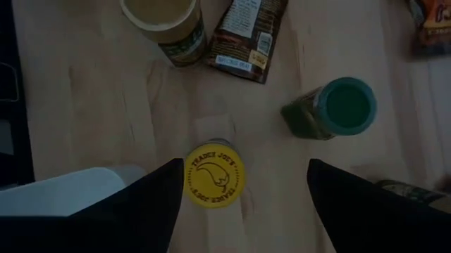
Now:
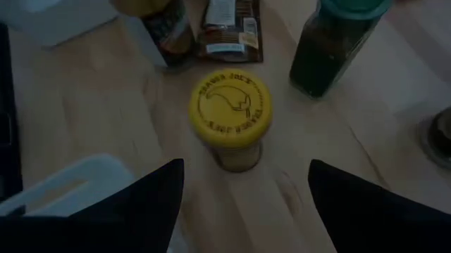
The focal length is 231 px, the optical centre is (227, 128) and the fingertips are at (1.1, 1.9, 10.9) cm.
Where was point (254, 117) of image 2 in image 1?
[228, 194]
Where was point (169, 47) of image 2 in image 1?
[180, 59]
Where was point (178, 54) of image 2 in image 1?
[187, 62]
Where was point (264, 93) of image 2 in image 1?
[241, 172]
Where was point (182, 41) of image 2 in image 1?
[193, 54]
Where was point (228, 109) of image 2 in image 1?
[211, 182]
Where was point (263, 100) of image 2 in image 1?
[238, 178]
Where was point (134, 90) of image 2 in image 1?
[139, 77]
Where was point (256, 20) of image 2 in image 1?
[273, 38]
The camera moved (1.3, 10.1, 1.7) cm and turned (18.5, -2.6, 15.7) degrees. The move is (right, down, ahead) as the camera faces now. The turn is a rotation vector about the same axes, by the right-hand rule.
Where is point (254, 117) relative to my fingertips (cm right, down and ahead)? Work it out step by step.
In image 1: (228, 194)
Lens distortion: small
Corrected for the turn = (228, 194) rotated by (-18.5, 2.6, -15.7) degrees = (272, 281)
Disparity in y = 281 - 117 = 164 px
Pixels from centre = 281 - 128 = 153 px
Depth = (focal length * move down - pixels from centre * move ahead) / disparity = (231 * 10.1 - 153 * 1.7) / 164 = (2333.1 - 260.1) / 164 = 2073 / 164 = 12.6 cm
Right of the camera = (x - centre x) * depth / focal length = (254 - 227) * 12.6 / 231 = 1.5 cm
Down from the camera = (y - centre y) * depth / focal length = (117 - 128) * 12.6 / 231 = -0.6 cm
Offset = (right, down, depth) - fingertips = (1.5, -0.6, 12.6) - (1.1, 1.9, 10.9) = (0.4, -2.5, 1.7) cm
Would closing now pinch that exact spot? no
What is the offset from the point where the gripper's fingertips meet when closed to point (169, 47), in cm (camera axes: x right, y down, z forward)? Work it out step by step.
In image 1: (180, 59)
Lens distortion: small
Corrected for the turn = (180, 59) rotated by (-18.5, 2.6, -15.7) degrees = (186, 148)
Disparity in y = 148 - 47 = 101 px
Pixels from centre = 148 - 128 = 20 px
Depth = (focal length * move down - pixels from centre * move ahead) / disparity = (231 * 10.1 - 20 * 1.7) / 101 = (2333.1 - 34) / 101 = 2299.1 / 101 = 22.8 cm
Right of the camera = (x - centre x) * depth / focal length = (169 - 227) * 22.8 / 231 = -5.7 cm
Down from the camera = (y - centre y) * depth / focal length = (47 - 128) * 22.8 / 231 = -8.0 cm
Offset = (right, down, depth) - fingertips = (-5.7, -8.0, 22.8) - (1.1, 1.9, 10.9) = (-6.8, -9.9, 11.9) cm
Would closing now pinch that exact spot? no
